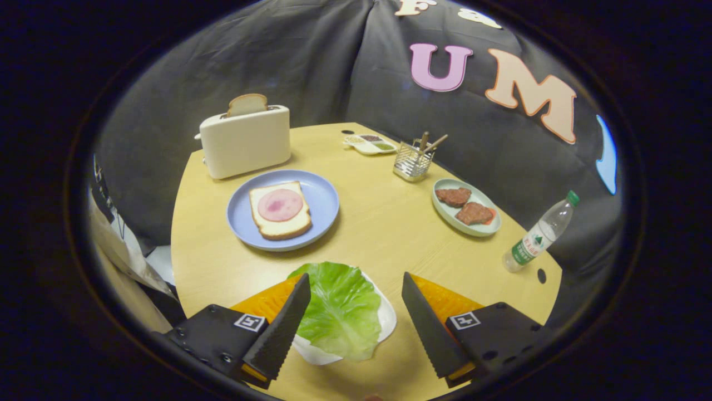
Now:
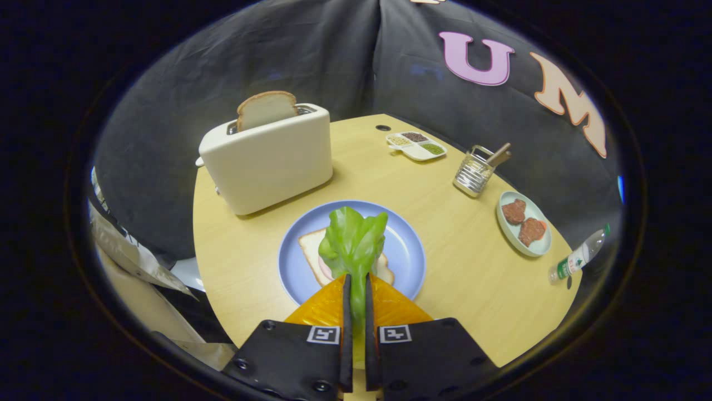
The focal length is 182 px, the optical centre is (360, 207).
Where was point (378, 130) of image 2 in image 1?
[342, 133]
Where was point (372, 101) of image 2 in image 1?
[346, 112]
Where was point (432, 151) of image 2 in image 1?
[382, 148]
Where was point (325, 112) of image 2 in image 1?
[285, 109]
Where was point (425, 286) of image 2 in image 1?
[340, 238]
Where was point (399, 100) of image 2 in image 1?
[369, 110]
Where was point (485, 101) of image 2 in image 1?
[439, 105]
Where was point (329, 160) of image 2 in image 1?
[288, 146]
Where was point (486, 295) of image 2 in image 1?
[409, 259]
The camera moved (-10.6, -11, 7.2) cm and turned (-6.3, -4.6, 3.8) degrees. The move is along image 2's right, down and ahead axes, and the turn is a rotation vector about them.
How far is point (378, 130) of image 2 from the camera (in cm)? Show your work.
Same point in image 1: (342, 133)
Lens distortion: too large to triangulate
Estimated depth ≈ 58.2 cm
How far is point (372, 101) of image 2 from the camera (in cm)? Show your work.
Same point in image 1: (346, 112)
Lens distortion: too large to triangulate
Estimated depth ≈ 74.5 cm
